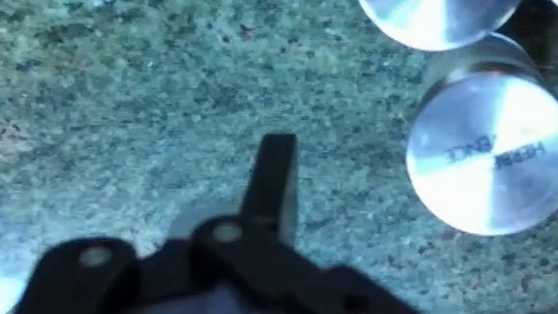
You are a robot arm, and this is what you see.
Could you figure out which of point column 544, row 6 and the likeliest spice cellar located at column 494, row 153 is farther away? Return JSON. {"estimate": "point column 544, row 6"}
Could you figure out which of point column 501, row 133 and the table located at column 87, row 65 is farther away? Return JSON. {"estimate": "table located at column 87, row 65"}
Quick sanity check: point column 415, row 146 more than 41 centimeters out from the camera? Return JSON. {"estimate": false}
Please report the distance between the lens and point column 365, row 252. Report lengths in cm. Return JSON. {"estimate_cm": 31.0}
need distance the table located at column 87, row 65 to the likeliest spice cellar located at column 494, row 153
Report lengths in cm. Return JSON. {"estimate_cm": 18.3}
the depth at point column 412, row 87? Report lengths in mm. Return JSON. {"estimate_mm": 284}
